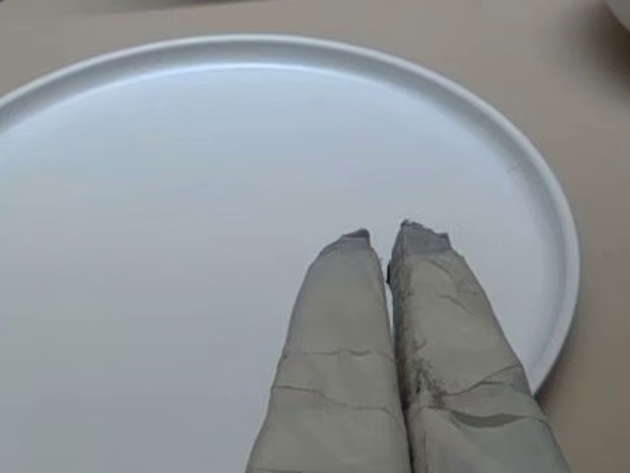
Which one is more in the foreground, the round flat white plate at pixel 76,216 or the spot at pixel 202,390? The nearer one is the spot at pixel 202,390.
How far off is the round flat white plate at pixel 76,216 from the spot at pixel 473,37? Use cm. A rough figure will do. It comes to 21 cm.
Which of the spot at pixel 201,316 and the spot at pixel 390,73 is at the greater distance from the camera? The more distant is the spot at pixel 390,73.
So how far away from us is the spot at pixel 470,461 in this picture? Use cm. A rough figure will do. The camera is 9 cm from the spot at pixel 470,461.
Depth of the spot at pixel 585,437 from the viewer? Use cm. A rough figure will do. It's 27 cm away.
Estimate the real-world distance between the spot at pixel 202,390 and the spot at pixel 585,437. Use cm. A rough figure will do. Around 12 cm, point to point.
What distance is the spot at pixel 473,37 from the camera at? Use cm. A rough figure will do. I'd estimate 44 cm.
